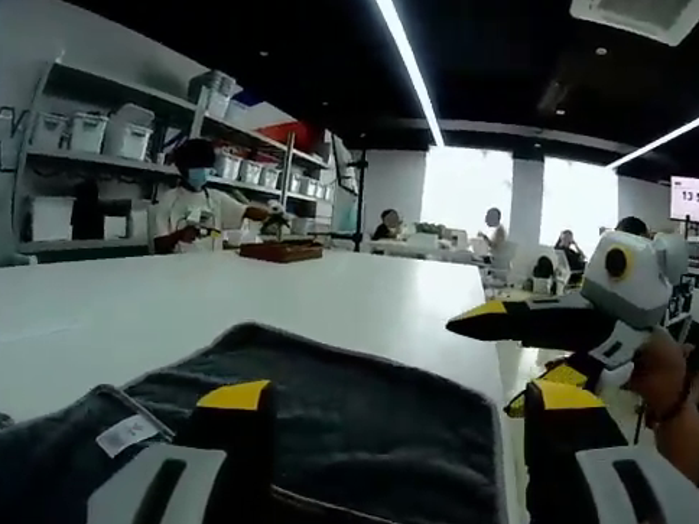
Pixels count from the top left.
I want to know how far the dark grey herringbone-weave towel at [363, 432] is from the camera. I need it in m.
0.227 meters.
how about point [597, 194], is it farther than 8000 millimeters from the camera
No.
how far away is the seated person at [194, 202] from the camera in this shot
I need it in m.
1.483 meters.
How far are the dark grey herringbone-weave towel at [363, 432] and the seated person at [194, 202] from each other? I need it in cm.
158.4 centimeters.
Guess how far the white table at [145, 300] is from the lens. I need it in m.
0.500 meters.
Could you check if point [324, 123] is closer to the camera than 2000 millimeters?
No.
